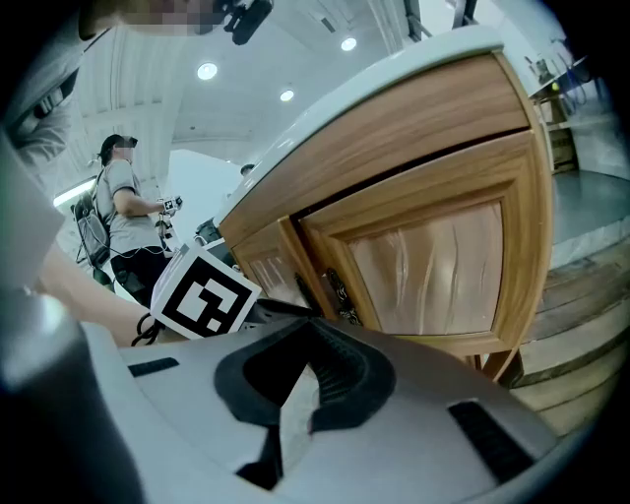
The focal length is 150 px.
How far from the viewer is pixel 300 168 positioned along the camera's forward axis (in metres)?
0.168

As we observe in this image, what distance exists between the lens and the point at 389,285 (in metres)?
0.173

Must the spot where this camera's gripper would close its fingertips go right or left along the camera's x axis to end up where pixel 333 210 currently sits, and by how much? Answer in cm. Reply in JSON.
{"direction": "right", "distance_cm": 2.9}

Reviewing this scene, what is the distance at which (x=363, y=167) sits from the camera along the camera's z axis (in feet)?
0.430

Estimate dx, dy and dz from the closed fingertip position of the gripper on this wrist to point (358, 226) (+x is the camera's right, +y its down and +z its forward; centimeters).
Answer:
(5.6, -7.5, 5.2)

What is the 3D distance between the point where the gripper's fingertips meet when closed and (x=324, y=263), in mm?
107

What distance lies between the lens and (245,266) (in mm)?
370

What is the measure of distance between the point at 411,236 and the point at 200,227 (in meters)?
2.877

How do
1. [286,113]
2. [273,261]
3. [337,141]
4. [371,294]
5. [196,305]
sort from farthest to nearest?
[286,113], [273,261], [371,294], [337,141], [196,305]

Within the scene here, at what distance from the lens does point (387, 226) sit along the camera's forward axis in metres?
0.143

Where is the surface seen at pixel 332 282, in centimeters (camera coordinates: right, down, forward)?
(2.6, 5.1, 20.9)

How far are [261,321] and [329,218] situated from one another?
0.439 feet

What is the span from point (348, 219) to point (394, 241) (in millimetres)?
55

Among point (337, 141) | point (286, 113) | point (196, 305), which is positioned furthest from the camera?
point (286, 113)

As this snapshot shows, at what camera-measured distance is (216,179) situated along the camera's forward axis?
11.301 feet

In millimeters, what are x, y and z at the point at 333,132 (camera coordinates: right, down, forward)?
(20, -117, 129)

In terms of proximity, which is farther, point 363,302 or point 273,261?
point 273,261

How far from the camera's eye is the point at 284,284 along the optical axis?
0.303 metres

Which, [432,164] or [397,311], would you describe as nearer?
[432,164]

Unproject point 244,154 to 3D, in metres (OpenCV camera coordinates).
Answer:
(-3.092, -4.139, 5.633)

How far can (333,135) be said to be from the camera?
0.428ft

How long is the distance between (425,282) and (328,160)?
6.88 inches

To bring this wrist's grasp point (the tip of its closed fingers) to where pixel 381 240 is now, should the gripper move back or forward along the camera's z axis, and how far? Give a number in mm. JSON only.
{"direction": "forward", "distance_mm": 48}

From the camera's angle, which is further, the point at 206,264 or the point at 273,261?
the point at 273,261

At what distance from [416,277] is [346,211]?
0.112 metres

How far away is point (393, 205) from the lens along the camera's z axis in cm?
12.9

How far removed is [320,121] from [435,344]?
0.332 m
